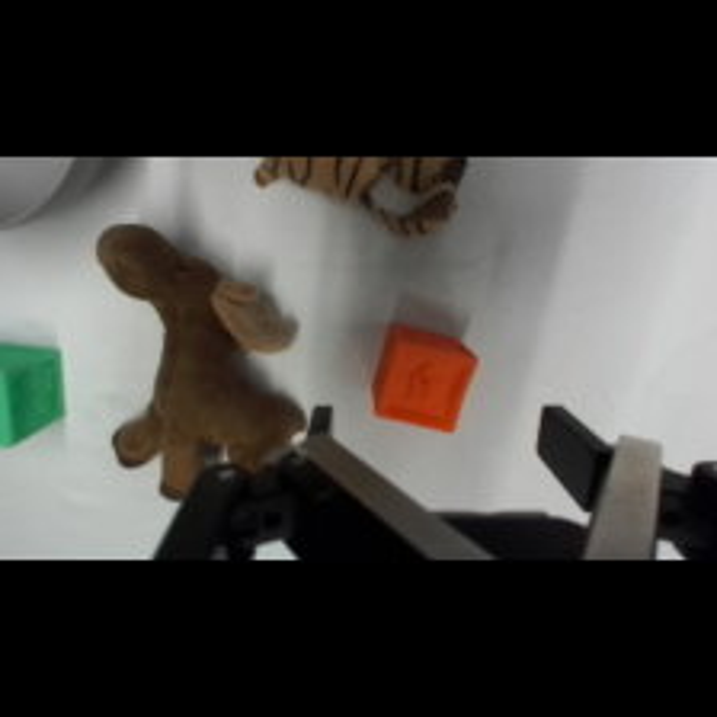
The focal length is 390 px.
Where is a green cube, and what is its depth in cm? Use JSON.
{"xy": [30, 379], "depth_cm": 26.4}
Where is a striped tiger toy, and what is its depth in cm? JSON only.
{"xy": [433, 180], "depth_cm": 20.9}
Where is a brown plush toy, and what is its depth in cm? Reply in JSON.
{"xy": [200, 395], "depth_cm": 23.5}
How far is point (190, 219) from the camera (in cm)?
26.4
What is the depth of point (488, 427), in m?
0.307
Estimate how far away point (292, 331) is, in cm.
26.7
